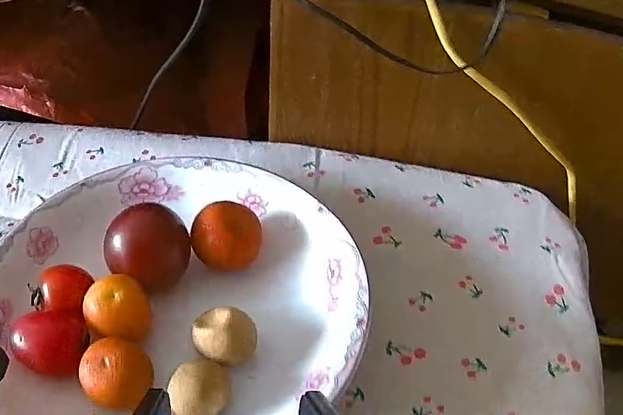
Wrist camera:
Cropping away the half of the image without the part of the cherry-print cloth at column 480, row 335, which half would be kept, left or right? Right.
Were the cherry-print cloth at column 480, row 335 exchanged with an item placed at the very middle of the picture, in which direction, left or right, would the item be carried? Right.
